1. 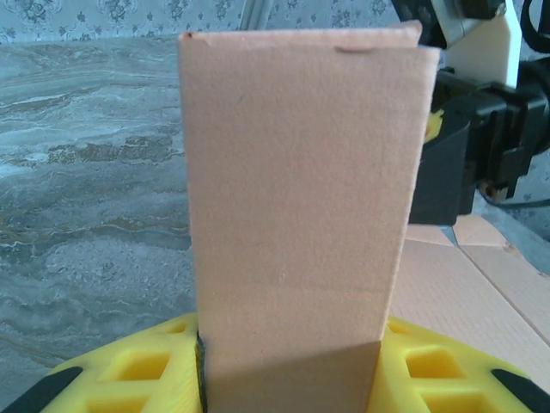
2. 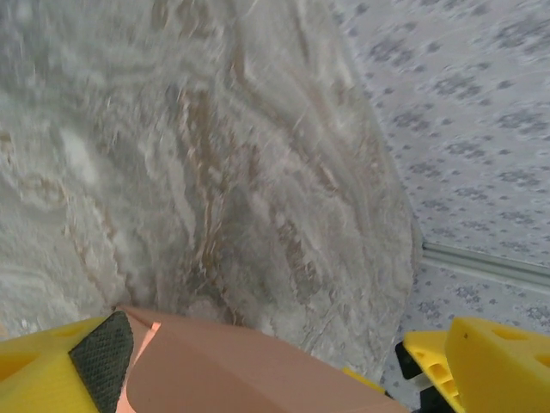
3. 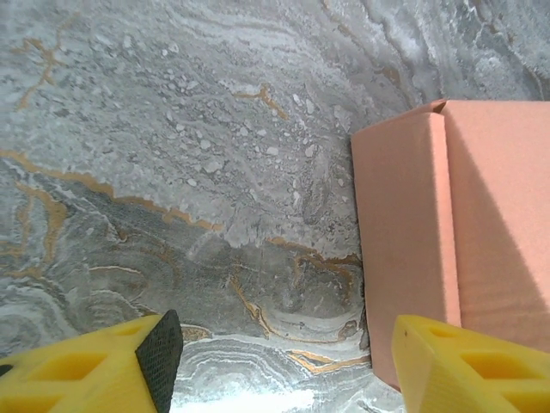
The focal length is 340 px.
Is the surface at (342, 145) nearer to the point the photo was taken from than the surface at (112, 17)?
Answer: No.
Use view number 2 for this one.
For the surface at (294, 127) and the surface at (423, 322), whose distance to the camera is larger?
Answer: I think the surface at (423, 322).
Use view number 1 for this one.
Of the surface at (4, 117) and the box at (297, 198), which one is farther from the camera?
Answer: The surface at (4, 117) is further away.
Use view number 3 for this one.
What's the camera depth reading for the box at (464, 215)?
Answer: Somewhere near 0.102 metres.
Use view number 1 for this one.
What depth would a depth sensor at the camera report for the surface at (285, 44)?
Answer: It's roughly 0.051 metres from the lens.
